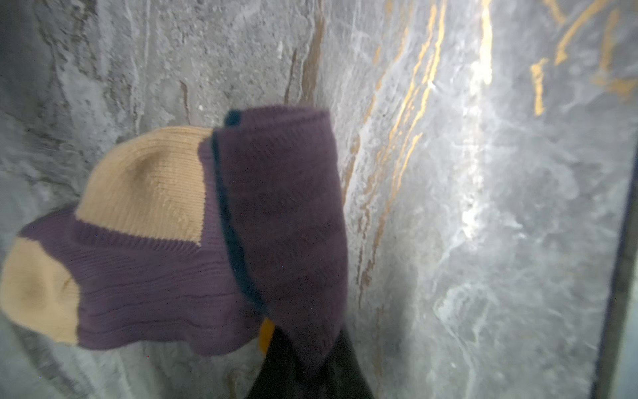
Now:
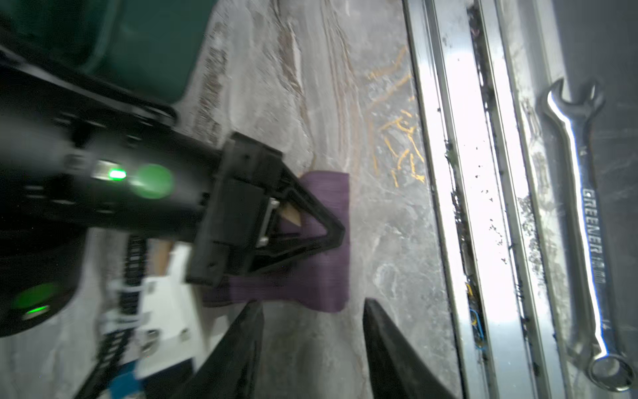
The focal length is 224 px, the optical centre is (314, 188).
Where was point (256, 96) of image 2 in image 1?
out of view
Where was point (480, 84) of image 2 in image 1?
out of view
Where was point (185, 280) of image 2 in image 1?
moved
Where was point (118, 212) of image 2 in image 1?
moved
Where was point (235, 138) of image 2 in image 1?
moved
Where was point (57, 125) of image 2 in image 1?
moved
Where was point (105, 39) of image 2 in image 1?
out of view
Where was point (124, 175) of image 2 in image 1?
moved
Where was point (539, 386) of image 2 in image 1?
out of view
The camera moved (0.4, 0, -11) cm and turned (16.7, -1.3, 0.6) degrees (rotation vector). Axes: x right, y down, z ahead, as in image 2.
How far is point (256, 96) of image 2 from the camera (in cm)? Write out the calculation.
Match in image 1: out of view, so can't triangulate
Depth ≈ 22.1 cm
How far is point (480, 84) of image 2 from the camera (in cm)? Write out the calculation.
Match in image 1: out of view, so can't triangulate
Depth ≈ 16.5 cm
